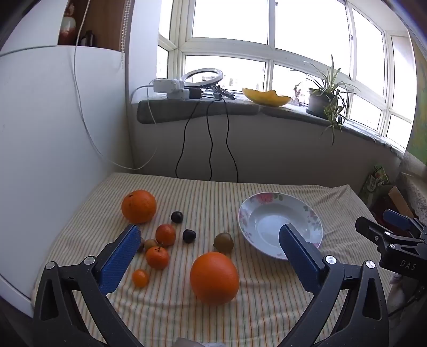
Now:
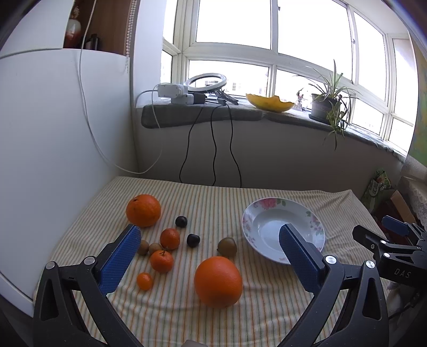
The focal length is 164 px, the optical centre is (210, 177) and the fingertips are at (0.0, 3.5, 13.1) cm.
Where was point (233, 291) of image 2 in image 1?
[229, 288]
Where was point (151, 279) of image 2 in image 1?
[146, 275]
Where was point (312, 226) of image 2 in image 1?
[310, 221]
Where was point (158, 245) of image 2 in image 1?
[154, 241]
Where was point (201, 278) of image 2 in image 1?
[197, 274]
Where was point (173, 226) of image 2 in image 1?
[168, 222]
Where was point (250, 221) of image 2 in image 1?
[246, 216]
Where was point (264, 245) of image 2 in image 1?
[261, 241]
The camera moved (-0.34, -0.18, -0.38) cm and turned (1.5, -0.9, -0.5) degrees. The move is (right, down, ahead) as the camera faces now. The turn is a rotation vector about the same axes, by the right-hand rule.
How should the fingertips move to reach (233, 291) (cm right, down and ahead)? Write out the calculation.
Match in image 1: (229, 288)
Lens distortion: too large to triangulate
Depth: about 15.5 cm
Right of the camera: about 2.7 cm
Down from the camera: about 13.2 cm
Offset = (right, down, depth) - fingertips = (2.7, 13.2, 15.5) - (0.0, 3.5, 13.1) = (2.7, 9.7, 2.4) cm
Would closing now pinch that exact spot? no
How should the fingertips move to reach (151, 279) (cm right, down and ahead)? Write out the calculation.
Match in image 1: (146, 275)
Lens distortion: too large to triangulate
Depth: about 19.8 cm
Right of the camera: about -8.8 cm
Down from the camera: about 15.1 cm
Offset = (right, down, depth) - fingertips = (-8.8, 15.1, 19.8) - (0.0, 3.5, 13.1) = (-8.8, 11.6, 6.7) cm
Would closing now pinch that exact spot? no
